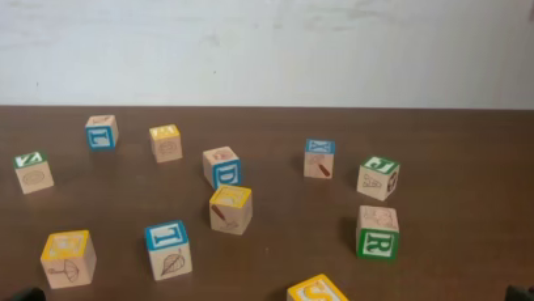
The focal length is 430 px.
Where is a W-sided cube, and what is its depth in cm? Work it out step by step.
Location: (380, 168)
Endpoints: (373, 196), (382, 158)
Span in the image = √((382 − 373)² + (196 − 158)²) = 39 px
Real span ≈ 3.9 cm
Distance from the camera = focal length × real span / span in the image = 430 × 3.9 / 39 = 43.0 cm
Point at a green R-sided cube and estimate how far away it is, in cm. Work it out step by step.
Location: (376, 237)
Endpoints: (376, 258), (379, 208)
Span in the image = √((379 − 376)² + (258 − 208)²) = 50 px
Real span ≈ 4.1 cm
Distance from the camera = focal length × real span / span in the image = 430 × 4.1 / 50 = 35.3 cm
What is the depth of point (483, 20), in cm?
54.5
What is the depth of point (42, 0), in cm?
56.0
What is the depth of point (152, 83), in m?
0.612
